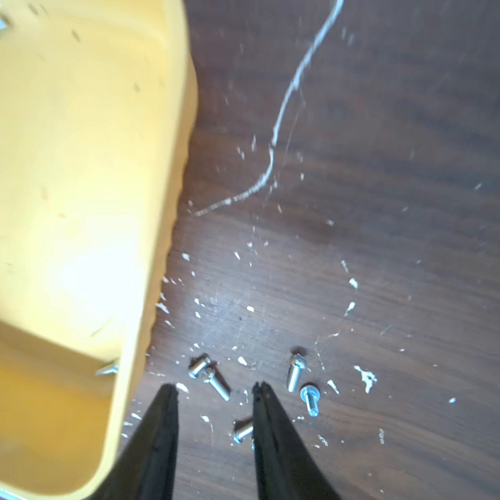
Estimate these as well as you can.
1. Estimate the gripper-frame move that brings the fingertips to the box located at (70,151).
Left: 84 mm, then up: 60 mm, then forward: 109 mm
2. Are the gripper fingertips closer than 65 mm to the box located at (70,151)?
Nope
